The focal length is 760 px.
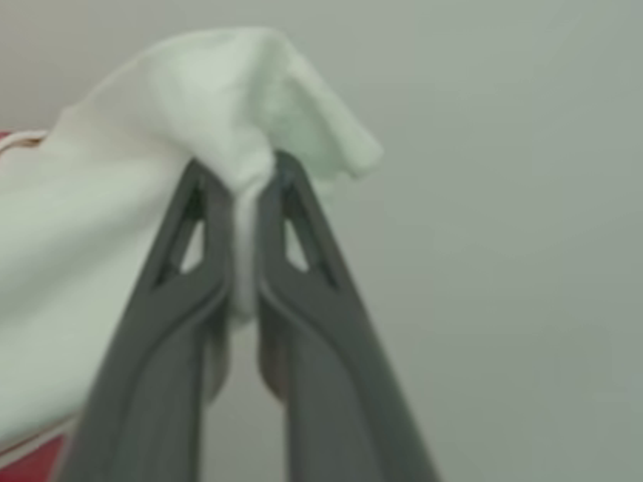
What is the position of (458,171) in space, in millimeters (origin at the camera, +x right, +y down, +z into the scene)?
(48, -25, 273)

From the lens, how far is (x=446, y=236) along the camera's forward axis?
0.287m

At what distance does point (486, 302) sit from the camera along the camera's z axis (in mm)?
303

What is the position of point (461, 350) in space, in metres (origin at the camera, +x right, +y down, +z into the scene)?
(0.055, 0.042, 0.316)

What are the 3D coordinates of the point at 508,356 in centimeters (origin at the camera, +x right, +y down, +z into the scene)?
(7.3, 4.4, 31.7)

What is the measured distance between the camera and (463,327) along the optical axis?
309mm

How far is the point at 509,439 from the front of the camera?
34.1 centimetres

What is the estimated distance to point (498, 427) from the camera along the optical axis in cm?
33.7

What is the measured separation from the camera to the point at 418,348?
316 millimetres

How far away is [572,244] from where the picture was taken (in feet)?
0.942

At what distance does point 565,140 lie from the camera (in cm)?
26.5

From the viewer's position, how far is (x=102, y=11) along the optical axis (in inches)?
9.54
